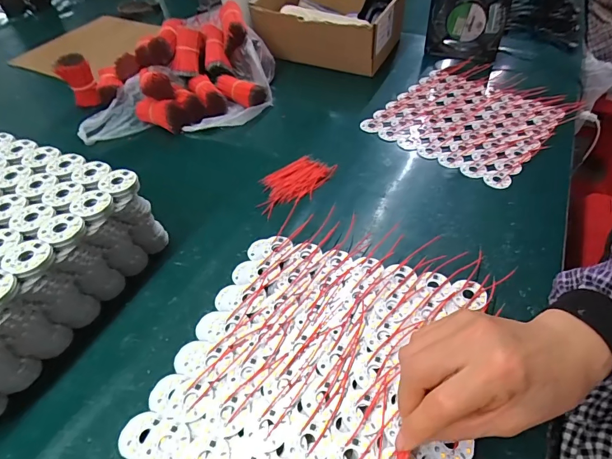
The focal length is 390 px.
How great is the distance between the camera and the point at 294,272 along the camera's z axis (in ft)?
1.213

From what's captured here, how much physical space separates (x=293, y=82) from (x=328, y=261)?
378 millimetres

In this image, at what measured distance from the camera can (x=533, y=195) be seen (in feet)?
1.412

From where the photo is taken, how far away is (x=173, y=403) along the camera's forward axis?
299 mm

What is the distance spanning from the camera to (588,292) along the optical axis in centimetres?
27.6

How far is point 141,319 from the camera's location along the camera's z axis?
1.195 feet

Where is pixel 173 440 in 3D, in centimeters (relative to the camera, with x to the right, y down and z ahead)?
(-9.0, 14.6, 28.0)

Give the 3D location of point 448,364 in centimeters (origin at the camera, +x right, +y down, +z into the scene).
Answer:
(8.6, 8.1, 22.9)

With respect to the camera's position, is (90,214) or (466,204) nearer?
(90,214)

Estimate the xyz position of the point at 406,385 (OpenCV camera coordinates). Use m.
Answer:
(0.065, 0.100, 0.246)

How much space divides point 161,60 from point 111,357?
1.409 ft

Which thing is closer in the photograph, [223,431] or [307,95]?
[223,431]

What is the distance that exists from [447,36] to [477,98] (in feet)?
0.469

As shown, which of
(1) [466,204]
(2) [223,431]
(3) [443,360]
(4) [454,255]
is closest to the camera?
(3) [443,360]

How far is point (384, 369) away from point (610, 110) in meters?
1.172

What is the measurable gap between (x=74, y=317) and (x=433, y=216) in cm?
35.3

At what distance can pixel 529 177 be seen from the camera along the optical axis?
44.7 centimetres

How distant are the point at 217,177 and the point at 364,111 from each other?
0.232 metres

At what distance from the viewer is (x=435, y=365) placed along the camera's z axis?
23.4 centimetres

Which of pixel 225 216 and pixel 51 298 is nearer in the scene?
pixel 51 298

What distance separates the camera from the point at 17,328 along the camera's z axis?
0.302 meters

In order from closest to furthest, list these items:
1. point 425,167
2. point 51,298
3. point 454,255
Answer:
point 51,298 → point 454,255 → point 425,167

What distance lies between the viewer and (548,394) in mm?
216
